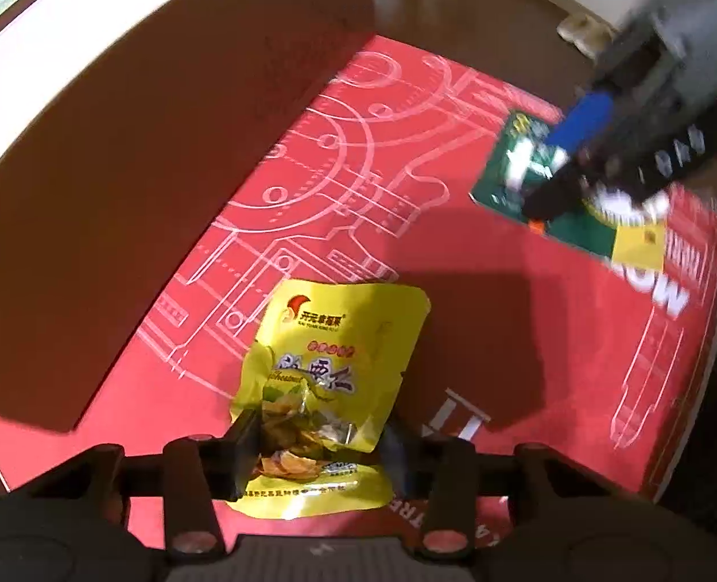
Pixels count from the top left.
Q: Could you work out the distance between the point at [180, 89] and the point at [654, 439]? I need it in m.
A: Just about 0.265 m.
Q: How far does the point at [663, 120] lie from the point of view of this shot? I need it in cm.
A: The depth is 10.4 cm.
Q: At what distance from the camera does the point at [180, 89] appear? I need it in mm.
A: Maybe 159 mm.
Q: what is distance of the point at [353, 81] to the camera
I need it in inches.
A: Somewhere near 10.5 in.
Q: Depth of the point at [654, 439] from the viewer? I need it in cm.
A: I'd estimate 15.6 cm.
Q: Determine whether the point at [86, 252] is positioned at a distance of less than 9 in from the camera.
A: yes
